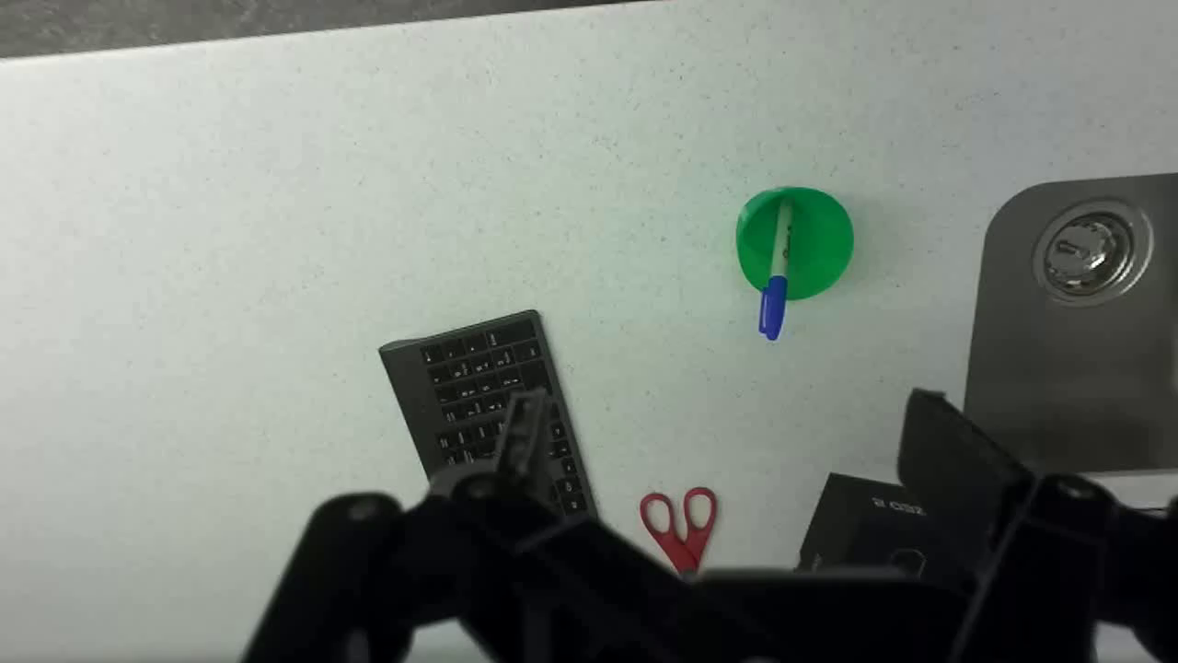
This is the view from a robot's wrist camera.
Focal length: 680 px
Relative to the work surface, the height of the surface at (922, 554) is 5 centimetres.
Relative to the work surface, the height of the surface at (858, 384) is 0 centimetres.
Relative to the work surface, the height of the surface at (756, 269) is 7 centimetres.
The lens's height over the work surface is 54 centimetres.
